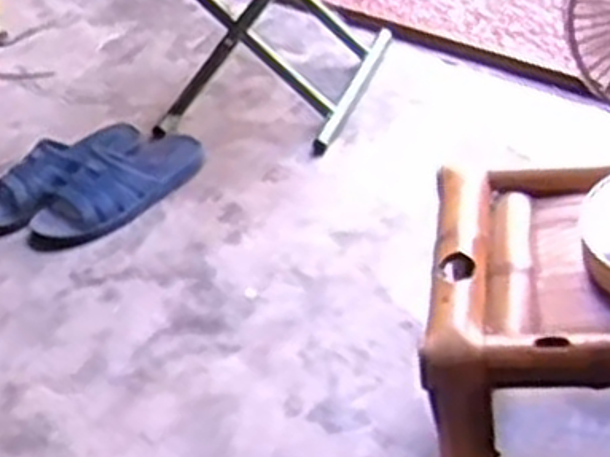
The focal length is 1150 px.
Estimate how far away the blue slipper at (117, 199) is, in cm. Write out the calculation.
Edge pixels: (29, 234), (202, 146)
Actual span across the line of sight ~ 25.5 cm
Span in pixels = sqrt((202 - 29)**2 + (234 - 146)**2) = 194 px
Distance = focal length * actual span / span in pixels = 1150 * 25.5 / 194 = 151.2 cm
